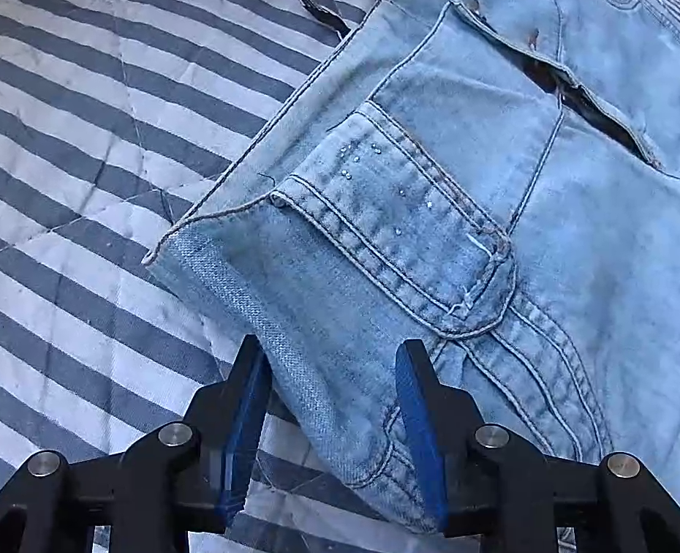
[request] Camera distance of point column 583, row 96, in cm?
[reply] about 22.0 centimeters
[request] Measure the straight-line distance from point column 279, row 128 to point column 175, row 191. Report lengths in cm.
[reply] about 4.6 centimeters
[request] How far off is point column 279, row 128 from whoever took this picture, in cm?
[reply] about 16.3 centimeters
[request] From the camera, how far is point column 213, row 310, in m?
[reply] about 0.139 meters
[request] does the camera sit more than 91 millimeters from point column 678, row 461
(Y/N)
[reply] Y
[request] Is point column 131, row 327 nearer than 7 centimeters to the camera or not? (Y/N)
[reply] N
